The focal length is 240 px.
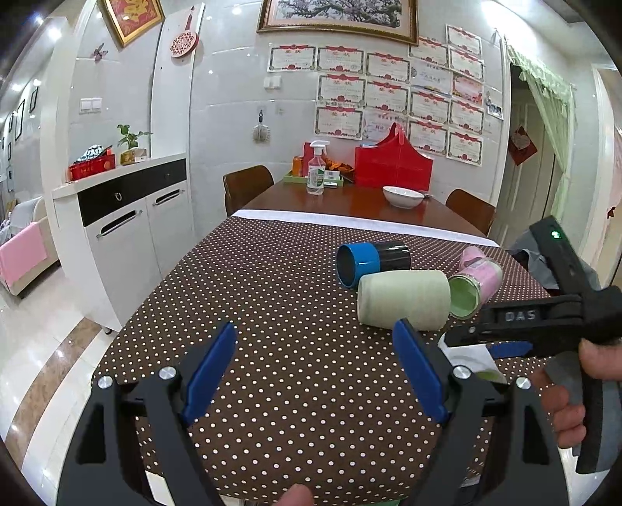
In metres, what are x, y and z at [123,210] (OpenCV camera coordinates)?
(-0.895, -0.236, 0.849)

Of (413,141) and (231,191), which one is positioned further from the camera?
(413,141)

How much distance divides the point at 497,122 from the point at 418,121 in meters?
0.63

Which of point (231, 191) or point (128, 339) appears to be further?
point (231, 191)

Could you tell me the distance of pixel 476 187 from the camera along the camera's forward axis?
129.7 cm

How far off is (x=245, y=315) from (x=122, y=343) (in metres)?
0.17

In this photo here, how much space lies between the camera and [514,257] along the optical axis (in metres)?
0.64

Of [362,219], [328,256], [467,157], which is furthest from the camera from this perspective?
[467,157]

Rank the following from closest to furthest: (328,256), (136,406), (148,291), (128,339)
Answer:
(136,406), (128,339), (328,256), (148,291)

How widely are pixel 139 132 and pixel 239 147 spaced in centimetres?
66.4

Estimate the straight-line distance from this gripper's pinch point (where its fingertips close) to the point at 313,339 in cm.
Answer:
15.2

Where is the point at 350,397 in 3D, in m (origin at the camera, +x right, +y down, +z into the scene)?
(0.037, 0.132, 0.202)

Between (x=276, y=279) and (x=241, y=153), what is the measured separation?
124.9 centimetres

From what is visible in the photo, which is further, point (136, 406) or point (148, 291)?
point (148, 291)

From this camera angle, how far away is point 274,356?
0.24 m

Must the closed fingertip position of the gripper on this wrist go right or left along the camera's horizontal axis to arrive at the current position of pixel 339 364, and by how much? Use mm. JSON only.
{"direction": "right", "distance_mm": 28}

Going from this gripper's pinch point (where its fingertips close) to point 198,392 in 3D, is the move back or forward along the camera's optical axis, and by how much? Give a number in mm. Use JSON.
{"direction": "back", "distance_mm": 62}

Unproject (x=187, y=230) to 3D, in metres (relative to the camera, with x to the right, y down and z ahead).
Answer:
(-0.863, -0.208, 1.485)

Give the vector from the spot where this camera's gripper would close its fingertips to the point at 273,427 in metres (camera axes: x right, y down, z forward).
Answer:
(-0.033, 0.109, 0.038)

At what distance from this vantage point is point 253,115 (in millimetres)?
1220

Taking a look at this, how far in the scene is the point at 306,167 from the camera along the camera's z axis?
1218 millimetres

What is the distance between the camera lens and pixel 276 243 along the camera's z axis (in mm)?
494

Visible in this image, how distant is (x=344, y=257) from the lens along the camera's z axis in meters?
0.37

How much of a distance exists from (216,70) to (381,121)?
1090 millimetres

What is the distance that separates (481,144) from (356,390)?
5.508 feet

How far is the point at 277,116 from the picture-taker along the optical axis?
1.22m

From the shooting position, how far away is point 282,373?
0.734 ft
